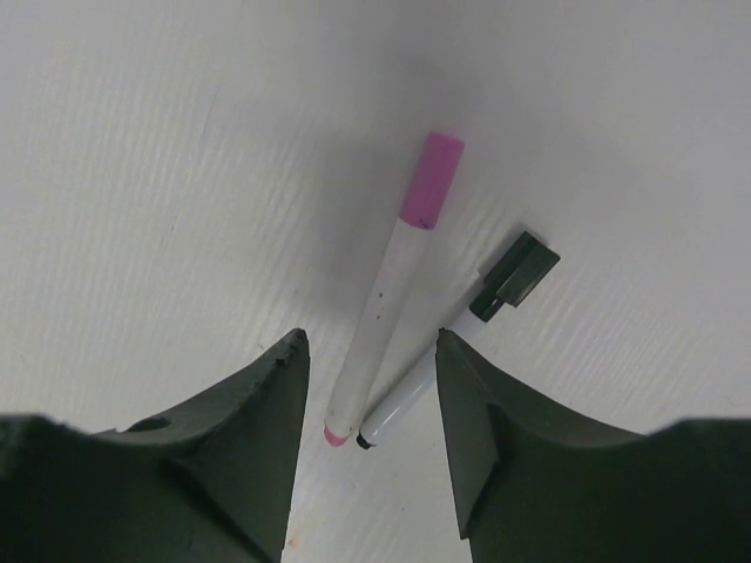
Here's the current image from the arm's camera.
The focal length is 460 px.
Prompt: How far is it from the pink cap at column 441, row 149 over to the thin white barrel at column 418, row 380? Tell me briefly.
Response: I'd say 3 inches.

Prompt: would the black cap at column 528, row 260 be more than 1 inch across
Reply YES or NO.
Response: NO

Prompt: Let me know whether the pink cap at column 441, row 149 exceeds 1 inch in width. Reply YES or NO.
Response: NO

